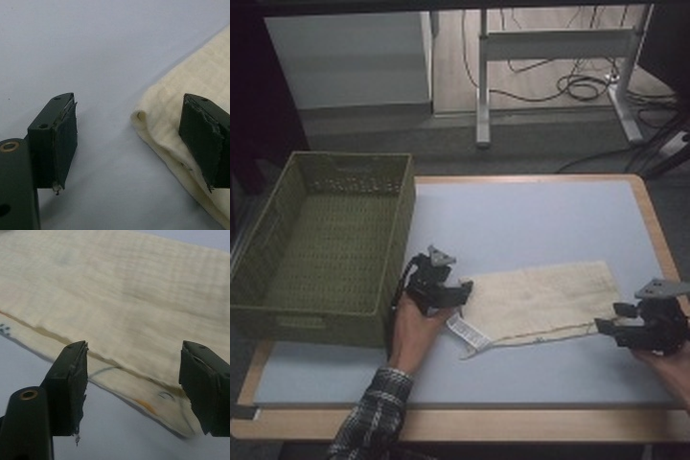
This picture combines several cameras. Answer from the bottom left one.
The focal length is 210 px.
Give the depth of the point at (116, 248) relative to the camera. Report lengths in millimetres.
Somewhere near 218 millimetres.
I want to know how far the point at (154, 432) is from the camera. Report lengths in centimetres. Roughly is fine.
That's 13 centimetres.
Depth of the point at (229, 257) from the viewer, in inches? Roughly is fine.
That's 8 inches.
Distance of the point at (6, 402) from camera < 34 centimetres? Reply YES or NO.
YES.
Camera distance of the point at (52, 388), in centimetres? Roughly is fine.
It's 7 centimetres away.
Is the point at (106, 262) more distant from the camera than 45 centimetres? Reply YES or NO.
NO.
